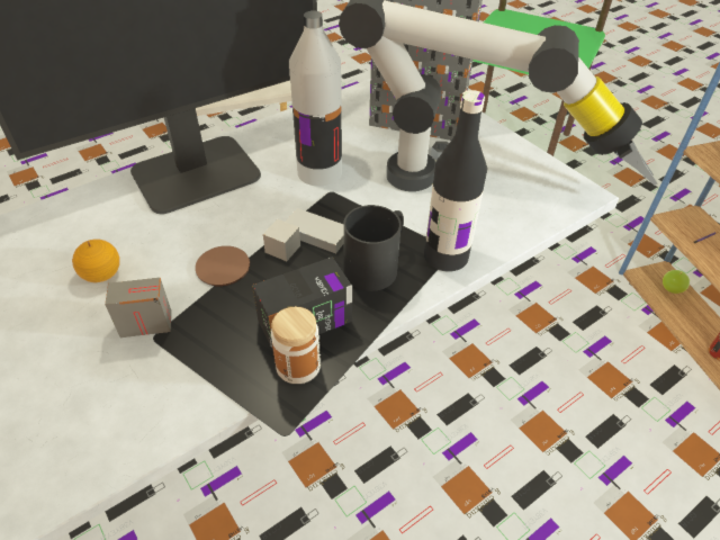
<question>What distance separates the bottle near [316, 105] from the camera (centimetres)?</question>
<answer>About 101.7 cm.</answer>
<question>What distance separates the coaster near [222, 266] from the camera (centimetres)?</question>
<answer>About 98.7 cm.</answer>
<question>What distance separates the point at [282, 312] from the camera (centimetres)?</question>
<answer>About 79.4 cm.</answer>
<question>What distance separates the jar near [296, 344] from the camera (centimetres)?</question>
<answer>About 76.9 cm.</answer>
<question>What distance separates the box near [138, 307] from the camera (centimetres)?</question>
<answer>About 84.6 cm.</answer>
<question>What distance separates the point at [160, 26] from the camera (centimetres)?</question>
<answer>About 94.4 cm.</answer>
<question>How far back from the lens is the point at [114, 313] (centimetres)?</question>
<answer>About 84.6 cm.</answer>
<question>Find which of the point at [147, 132] and the point at [442, 514] lies farther from the camera.</question>
<answer>The point at [147, 132].</answer>
